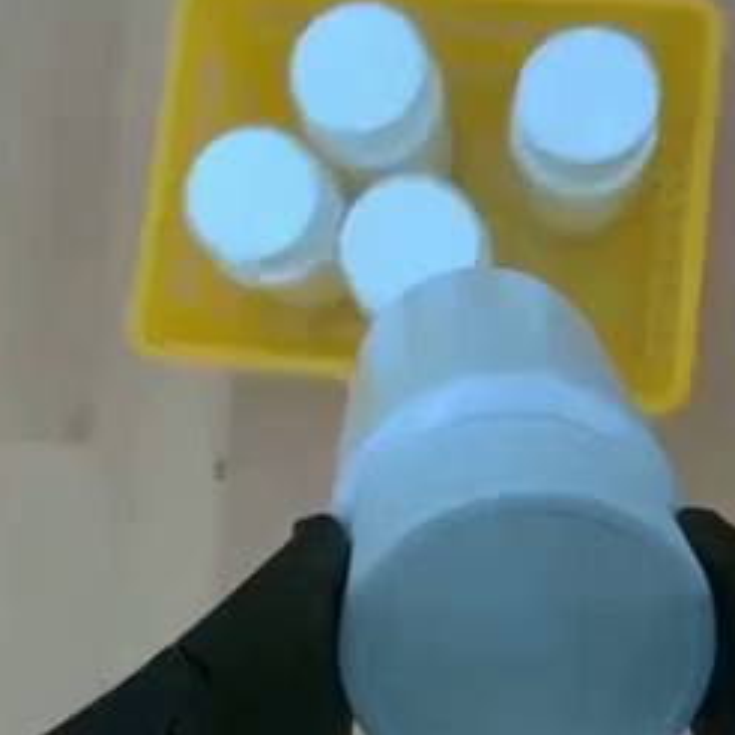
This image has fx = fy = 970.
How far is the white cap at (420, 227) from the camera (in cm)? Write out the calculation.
Physical size ≈ 3.5 cm
Edges: (342, 263), (467, 206)
Size in pixels = √((467 - 342)² + (263 - 206)²) = 137 px
Depth = focal length × physical size / size in pixels = 970 × 3.5 / 137 = 24.8 cm
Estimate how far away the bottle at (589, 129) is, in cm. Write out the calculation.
Physical size ≈ 3.7 cm
Edges: (509, 129), (655, 129)
Size in pixels = 655 - 509 = 146 px
Depth = focal length × physical size / size in pixels = 970 × 3.7 / 146 = 24.6 cm
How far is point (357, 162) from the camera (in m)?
0.263
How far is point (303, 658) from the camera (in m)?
0.074
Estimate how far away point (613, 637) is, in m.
0.090
